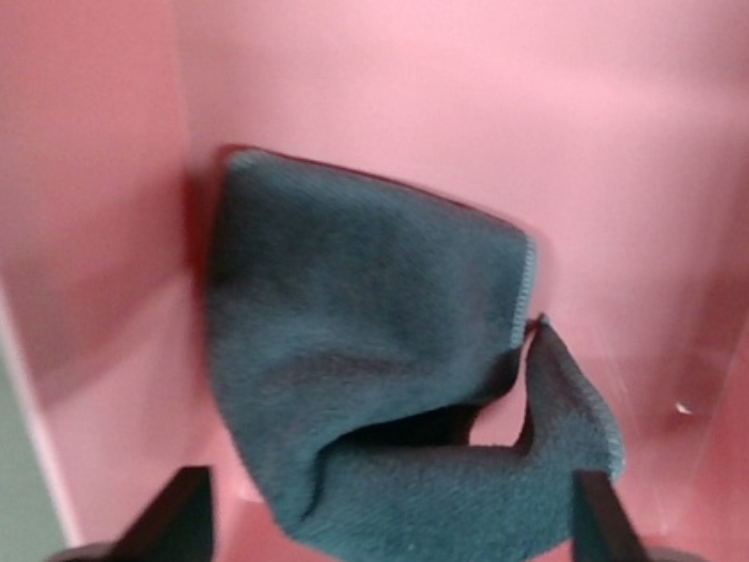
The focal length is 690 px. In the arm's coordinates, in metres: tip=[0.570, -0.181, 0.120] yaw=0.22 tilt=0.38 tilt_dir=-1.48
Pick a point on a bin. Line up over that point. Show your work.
Bin: at (696, 43)
Spot straight below the gripper: (424, 289)
Offset right in the picture ≈ 0.089 m
Offset up in the picture ≈ 0.079 m
Picture right, in the arm's axes = (cos(yaw), sin(yaw)) = (cos(0.22), sin(0.22)) = (0.976, 0.218)
Picture up, in the arm's axes = (-sin(yaw), cos(yaw)) = (-0.218, 0.976)
Move = offset right * picture right + offset up * picture up = 0.089 * (0.976, 0.218) + 0.079 * (-0.218, 0.976) = (0.070, 0.097) m
New position = tip + move = (0.570, -0.181) + (0.070, 0.097) = (0.640, -0.084) m
Length of the move = sqrt(0.070^2 + 0.097^2) = 0.120 m
Already lined up (within 0.02 m)? 0.120 >= 0.02, so no
